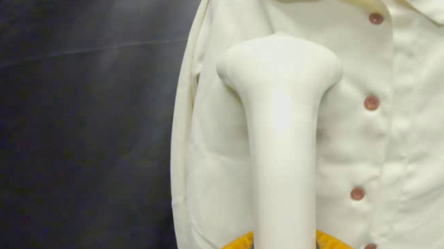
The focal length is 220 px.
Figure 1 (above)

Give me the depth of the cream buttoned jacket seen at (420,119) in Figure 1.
6.0 inches.
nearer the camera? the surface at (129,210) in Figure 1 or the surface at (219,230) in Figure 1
Looks like the surface at (219,230) in Figure 1.
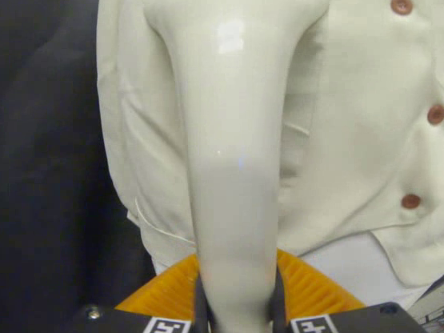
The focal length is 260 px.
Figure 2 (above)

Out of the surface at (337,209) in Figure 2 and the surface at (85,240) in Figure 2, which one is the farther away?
The more distant is the surface at (85,240) in Figure 2.
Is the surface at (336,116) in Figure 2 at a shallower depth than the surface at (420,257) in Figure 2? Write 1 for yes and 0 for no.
1
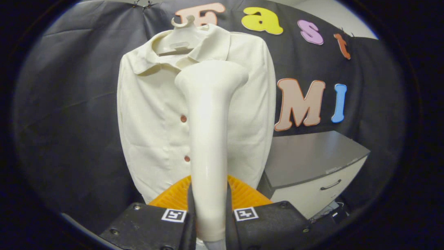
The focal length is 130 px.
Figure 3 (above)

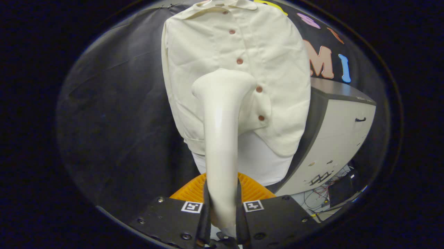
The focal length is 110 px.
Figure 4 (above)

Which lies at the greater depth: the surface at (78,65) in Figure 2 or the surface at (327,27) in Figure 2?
The surface at (78,65) in Figure 2, by depth.
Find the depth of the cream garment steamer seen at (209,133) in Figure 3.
About 4.3 inches.
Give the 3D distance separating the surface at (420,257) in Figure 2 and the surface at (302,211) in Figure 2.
5.5 inches
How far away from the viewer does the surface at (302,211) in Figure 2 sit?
Its depth is about 7.4 inches.
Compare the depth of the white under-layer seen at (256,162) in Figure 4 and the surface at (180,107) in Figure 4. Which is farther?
The white under-layer seen at (256,162) in Figure 4 is more distant.
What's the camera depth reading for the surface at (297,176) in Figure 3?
Looks like 11.6 inches.
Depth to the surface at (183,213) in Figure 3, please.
2.5 inches or so.
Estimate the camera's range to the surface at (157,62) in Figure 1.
15.9 inches, roughly.
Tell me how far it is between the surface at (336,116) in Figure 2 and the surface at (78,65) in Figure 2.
~12.2 inches
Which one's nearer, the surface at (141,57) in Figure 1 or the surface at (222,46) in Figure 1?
The surface at (222,46) in Figure 1, it seems.
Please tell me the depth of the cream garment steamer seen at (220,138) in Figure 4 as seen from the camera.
Looks like 4.4 inches.
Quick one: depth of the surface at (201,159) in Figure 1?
About 9.7 inches from the camera.
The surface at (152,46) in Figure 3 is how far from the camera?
The depth is 9.1 inches.
